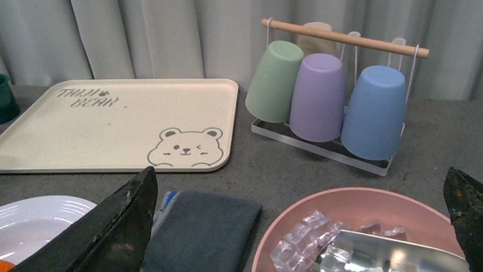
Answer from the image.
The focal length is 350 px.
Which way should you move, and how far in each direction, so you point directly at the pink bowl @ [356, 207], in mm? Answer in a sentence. Move 83 mm right and 198 mm down to align with the pink bowl.
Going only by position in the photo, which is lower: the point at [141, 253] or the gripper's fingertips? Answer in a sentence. In the photo, the point at [141, 253] appears lower than the gripper's fingertips.
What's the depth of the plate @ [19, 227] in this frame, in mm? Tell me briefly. 397 mm, roughly.
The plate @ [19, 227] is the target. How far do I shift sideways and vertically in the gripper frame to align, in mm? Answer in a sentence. The alignment correction needed for the plate @ [19, 227] in the end effector's frame is 289 mm left and 258 mm down.
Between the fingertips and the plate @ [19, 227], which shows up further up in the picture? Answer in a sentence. The fingertips are further up in the picture.
